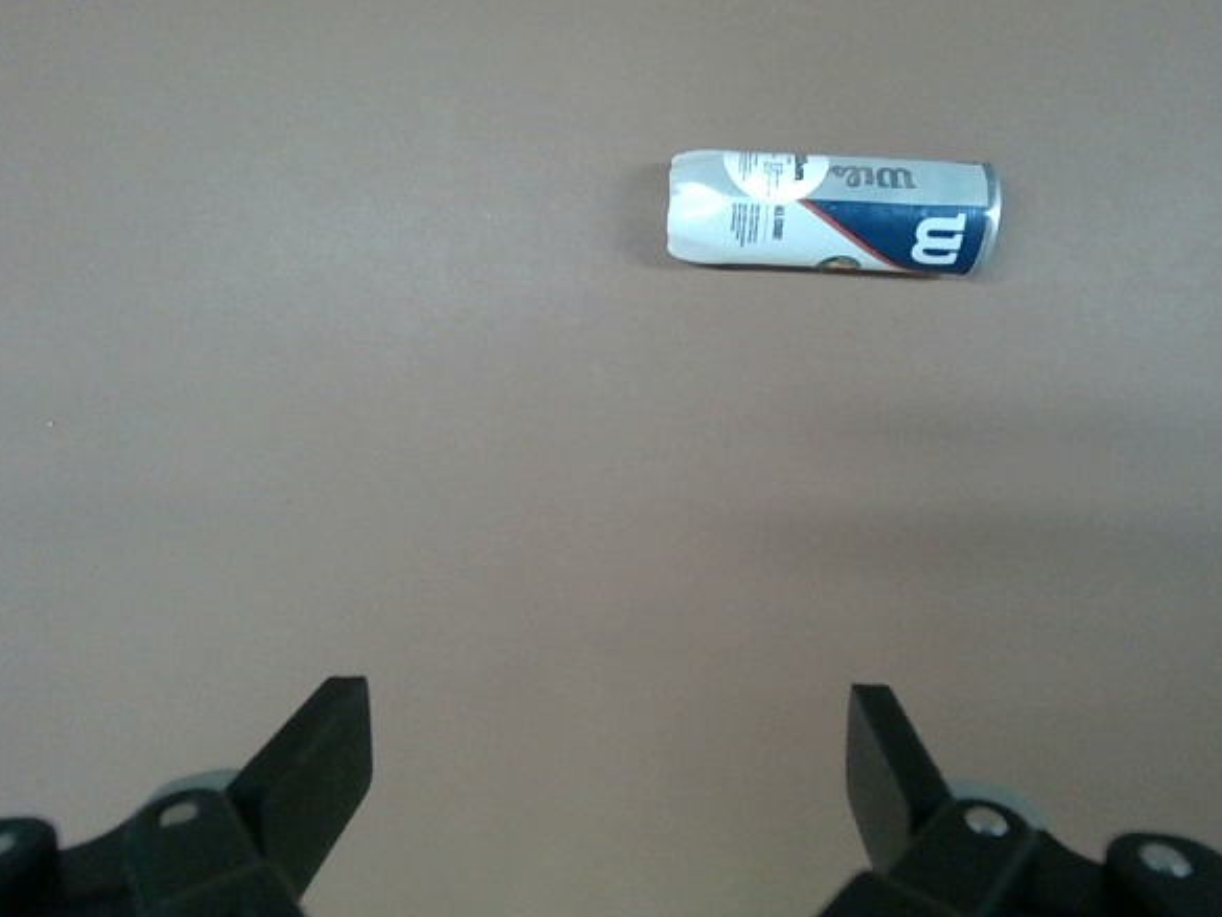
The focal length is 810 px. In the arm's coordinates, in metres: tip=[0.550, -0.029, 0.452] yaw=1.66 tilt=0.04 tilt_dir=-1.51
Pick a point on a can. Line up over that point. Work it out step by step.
Can: pixel (777, 210)
Going straight down, the gripper lands at: (670, 452)
Error right in the picture ≈ 0.074 m
Error up in the picture ≈ 0.166 m
Picture right, in the arm's axes = (cos(yaw), sin(yaw)) = (cos(1.66), sin(1.66)) = (-0.089, 0.996)
Picture up, in the arm's axes = (-sin(yaw), cos(yaw)) = (-0.996, -0.089)
Move = error right · picture right + error up · picture up = 0.074 · (-0.089, 0.996) + 0.166 · (-0.996, -0.089) = (-0.172, 0.059) m
Goal = tip + move = (0.550, -0.029) + (-0.172, 0.059) = (0.378, 0.030) m
Length of the move = √((-0.172)² + 0.059²) = 0.182 m
Lined up already (within 0.02 m)? 0.182 ≥ 0.02, so no
